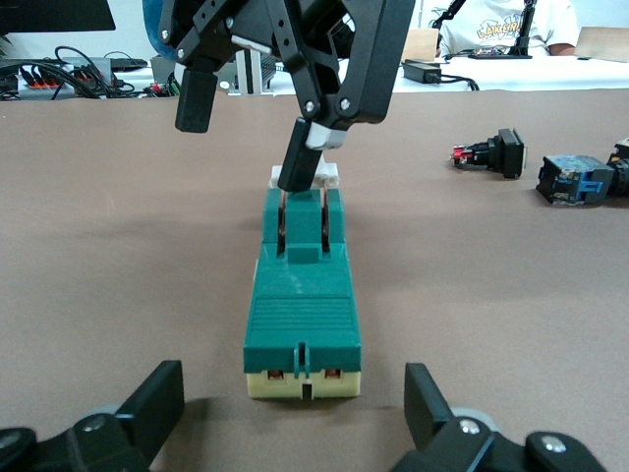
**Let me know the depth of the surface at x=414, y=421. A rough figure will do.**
0.13 m

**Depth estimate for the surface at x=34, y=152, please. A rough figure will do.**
0.42 m

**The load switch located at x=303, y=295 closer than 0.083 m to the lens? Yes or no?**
no

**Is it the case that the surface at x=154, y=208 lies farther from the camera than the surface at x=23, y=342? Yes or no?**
yes

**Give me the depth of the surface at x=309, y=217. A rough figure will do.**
0.19 m

